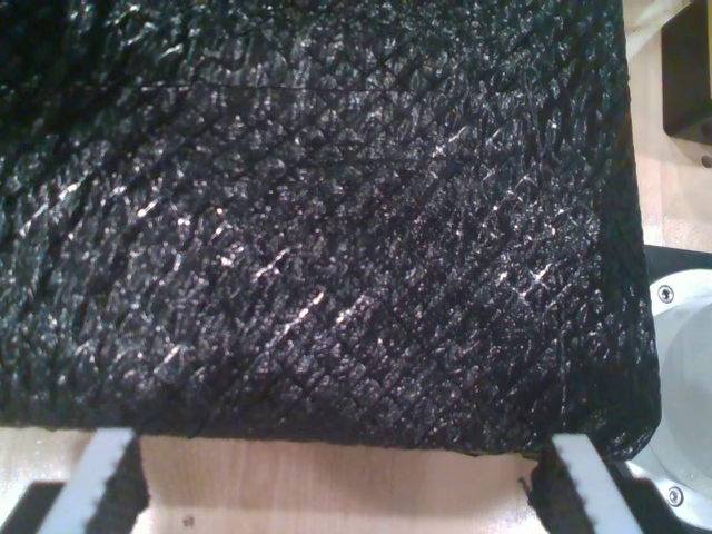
1. How far away from the viewer does the wooden table at pixel (334, 478) sit (inches)? Reply in plain English.
Approximately 11.3 in.
2. Is the spot at pixel (660, 126) or is the spot at pixel (285, 95) the farther one from the camera? Reply in plain English.
It's the spot at pixel (660, 126).
3. Out of the spot at pixel (374, 361) and the spot at pixel (62, 441), which one is the farther away? Reply in plain English.
The spot at pixel (62, 441) is deeper.
4. From this vantage point, how far off is the spot at pixel (287, 55) (inches)? Reply in plain English.
Looks like 8.6 in.
5. What's the distance from my viewpoint to the spot at pixel (450, 429) (inches)? Reply in plain English.
The camera is 8.1 in from the spot at pixel (450, 429).
6. How far back from the lens is the spot at pixel (130, 218) (inches)? Reply in plain English.
Roughly 7.5 in.
